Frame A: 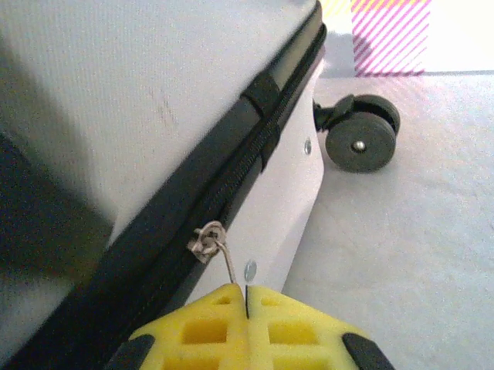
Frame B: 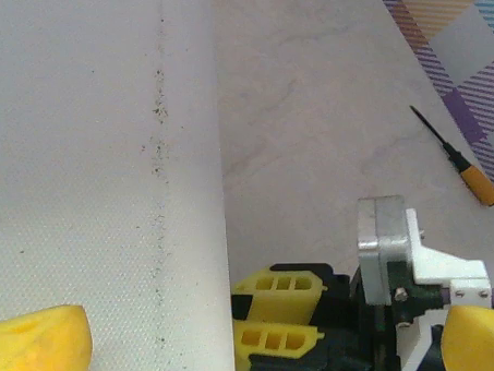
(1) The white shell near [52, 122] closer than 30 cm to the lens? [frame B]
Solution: yep
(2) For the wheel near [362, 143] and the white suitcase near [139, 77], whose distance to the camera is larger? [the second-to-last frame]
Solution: wheel
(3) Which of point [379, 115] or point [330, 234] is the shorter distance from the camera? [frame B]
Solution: point [330, 234]
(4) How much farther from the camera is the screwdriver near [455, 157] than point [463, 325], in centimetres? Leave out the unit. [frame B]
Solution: 45.1
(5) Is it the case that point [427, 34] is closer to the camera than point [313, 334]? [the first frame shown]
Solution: nope
